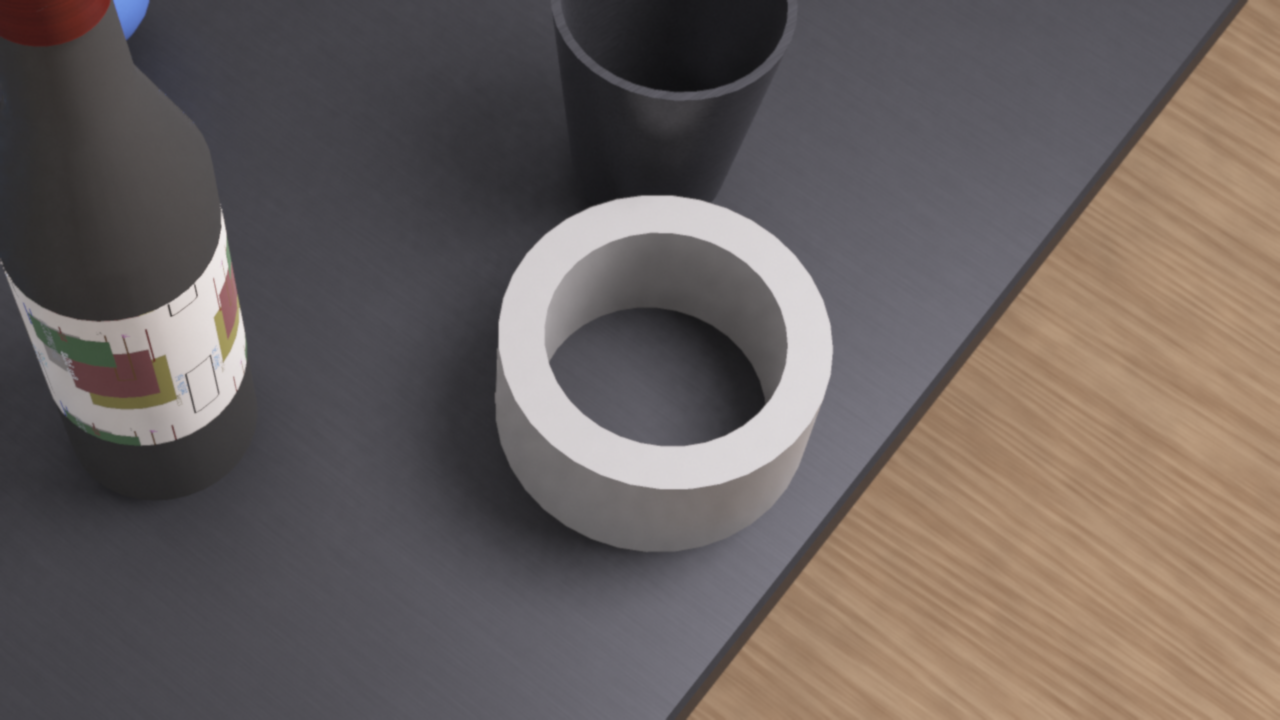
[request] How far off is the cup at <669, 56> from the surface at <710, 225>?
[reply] 8.7 centimeters
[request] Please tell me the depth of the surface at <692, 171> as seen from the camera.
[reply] 65.2 centimeters
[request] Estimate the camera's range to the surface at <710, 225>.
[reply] 63.4 centimeters
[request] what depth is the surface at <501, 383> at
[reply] 61.5 centimeters
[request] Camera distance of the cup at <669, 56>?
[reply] 69.2 centimeters
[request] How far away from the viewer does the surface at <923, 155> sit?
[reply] 71.3 centimeters
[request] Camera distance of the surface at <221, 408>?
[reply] 59.6 centimeters
